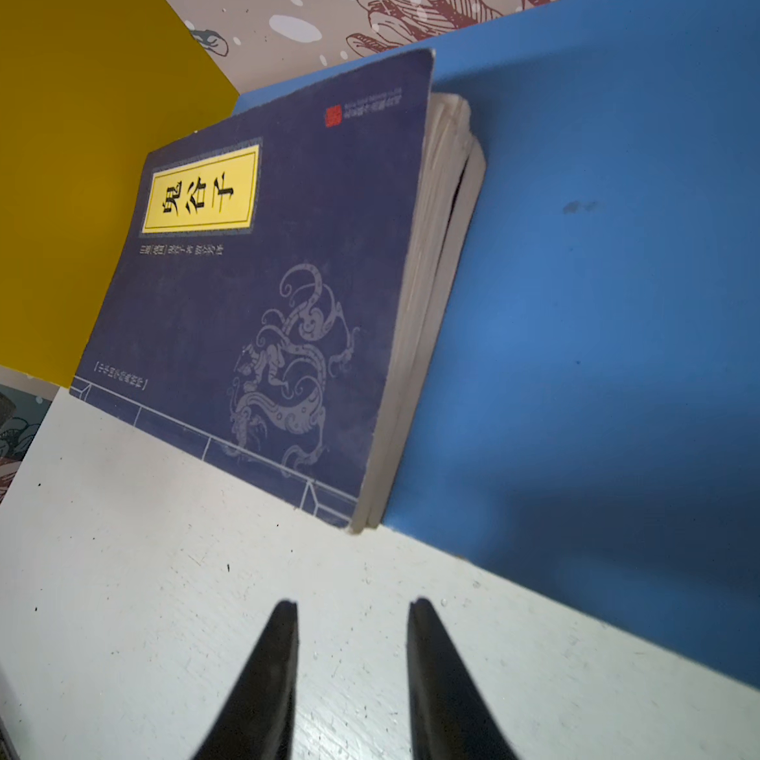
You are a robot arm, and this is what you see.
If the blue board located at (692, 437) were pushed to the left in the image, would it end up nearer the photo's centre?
Yes
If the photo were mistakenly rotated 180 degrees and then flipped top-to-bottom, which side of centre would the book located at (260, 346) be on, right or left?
Right
